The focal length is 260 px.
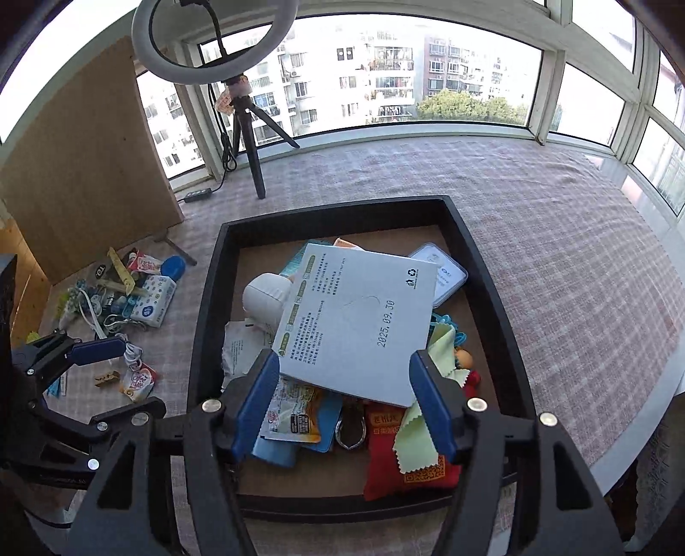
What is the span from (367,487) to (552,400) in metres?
0.216

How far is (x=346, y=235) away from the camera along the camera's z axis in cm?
34.8

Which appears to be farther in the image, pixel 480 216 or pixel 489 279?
pixel 480 216

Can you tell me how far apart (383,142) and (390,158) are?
72 millimetres

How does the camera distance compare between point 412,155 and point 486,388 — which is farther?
point 412,155

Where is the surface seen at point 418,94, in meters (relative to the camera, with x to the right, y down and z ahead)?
(0.167, -0.423, 0.457)

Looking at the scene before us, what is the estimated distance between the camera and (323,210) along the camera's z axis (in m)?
0.321

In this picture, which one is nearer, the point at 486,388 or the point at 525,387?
the point at 525,387

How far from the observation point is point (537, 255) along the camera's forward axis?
1.010 feet

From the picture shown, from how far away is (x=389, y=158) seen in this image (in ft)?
1.519

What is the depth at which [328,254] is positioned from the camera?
0.224 meters

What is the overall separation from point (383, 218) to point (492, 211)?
0.627 feet

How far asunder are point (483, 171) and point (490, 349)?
0.371 metres

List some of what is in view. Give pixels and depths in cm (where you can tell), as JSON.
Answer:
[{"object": "tissue pack", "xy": [154, 299], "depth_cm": 28.9}, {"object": "red pouch", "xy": [386, 475], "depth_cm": 16.1}, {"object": "black tray", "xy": [206, 299], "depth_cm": 25.7}, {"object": "tripod", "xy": [248, 128], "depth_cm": 35.3}, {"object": "green cloth", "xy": [421, 424]}, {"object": "white box", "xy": [360, 317], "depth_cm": 19.7}]

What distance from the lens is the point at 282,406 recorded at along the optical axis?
0.652 ft

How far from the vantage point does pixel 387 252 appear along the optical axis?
0.326 meters

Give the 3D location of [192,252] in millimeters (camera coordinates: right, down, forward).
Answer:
(-239, -51, 366)

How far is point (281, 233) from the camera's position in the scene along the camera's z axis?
341 mm
